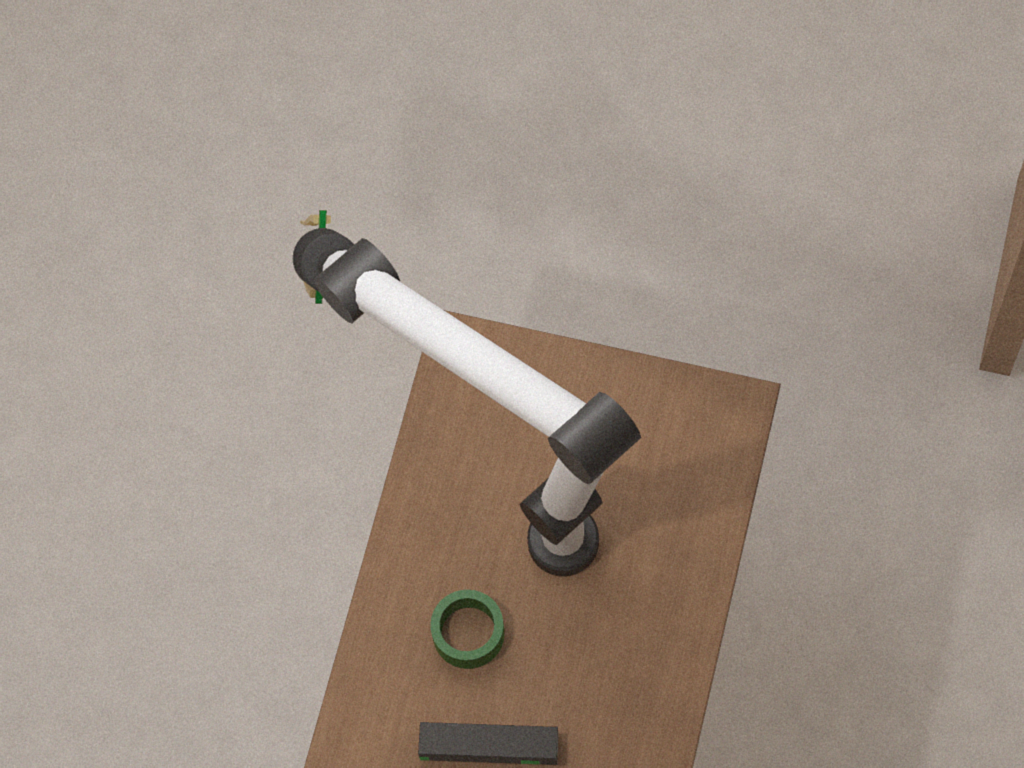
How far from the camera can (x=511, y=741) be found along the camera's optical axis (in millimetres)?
3578

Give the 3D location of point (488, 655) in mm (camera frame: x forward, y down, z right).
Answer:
(3627, 374, -32)

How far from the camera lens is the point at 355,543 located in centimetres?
450.1

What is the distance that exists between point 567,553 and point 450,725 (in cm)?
29.1

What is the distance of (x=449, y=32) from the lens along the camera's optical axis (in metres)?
4.855

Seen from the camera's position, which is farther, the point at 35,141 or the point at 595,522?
the point at 35,141

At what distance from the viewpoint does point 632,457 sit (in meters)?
3.761

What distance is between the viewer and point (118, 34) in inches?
192.09

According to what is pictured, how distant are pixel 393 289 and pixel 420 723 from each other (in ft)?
2.054

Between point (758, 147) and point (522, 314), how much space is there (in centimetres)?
53.3

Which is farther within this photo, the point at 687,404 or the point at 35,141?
the point at 35,141

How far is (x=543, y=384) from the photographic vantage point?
320.7 centimetres

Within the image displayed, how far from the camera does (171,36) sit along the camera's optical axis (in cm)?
487.3

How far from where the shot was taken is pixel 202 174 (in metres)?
4.767

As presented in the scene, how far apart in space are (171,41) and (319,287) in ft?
5.157

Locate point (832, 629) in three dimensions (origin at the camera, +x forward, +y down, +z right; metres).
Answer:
(4.414, 0.411, 0.537)

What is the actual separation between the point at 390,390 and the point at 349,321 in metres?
1.174

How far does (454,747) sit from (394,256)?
133.5cm

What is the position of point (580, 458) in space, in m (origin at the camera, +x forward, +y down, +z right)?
(3.126, 0.088, 0.081)

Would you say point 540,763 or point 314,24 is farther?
point 314,24

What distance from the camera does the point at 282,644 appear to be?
4.440 metres
